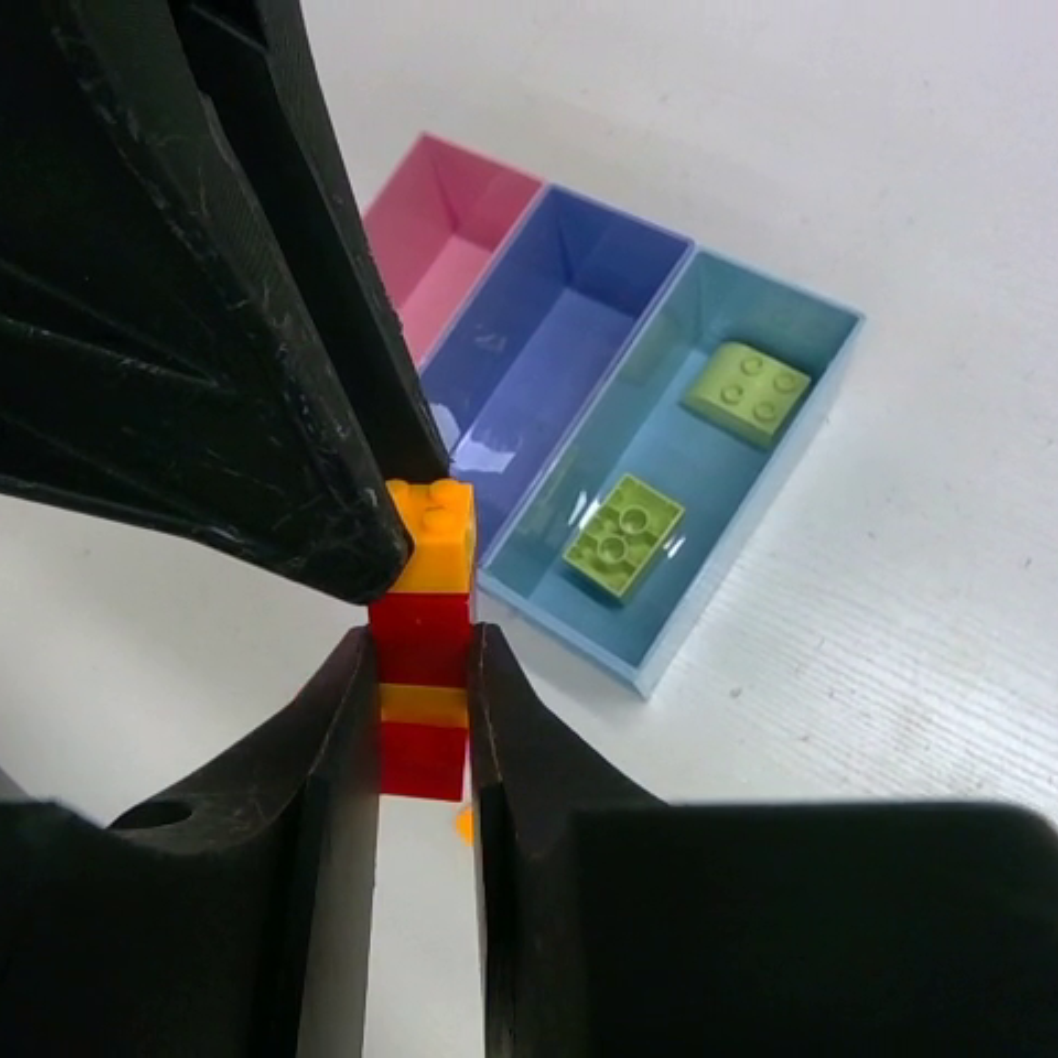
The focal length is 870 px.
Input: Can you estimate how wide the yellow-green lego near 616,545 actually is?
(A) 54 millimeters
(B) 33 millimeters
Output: (B)
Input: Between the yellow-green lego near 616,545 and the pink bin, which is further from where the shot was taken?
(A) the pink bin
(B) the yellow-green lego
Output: (A)
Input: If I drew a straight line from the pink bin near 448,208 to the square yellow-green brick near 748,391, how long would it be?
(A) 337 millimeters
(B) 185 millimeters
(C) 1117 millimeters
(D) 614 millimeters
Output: (B)
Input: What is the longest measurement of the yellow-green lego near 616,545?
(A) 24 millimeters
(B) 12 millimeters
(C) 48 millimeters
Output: (C)
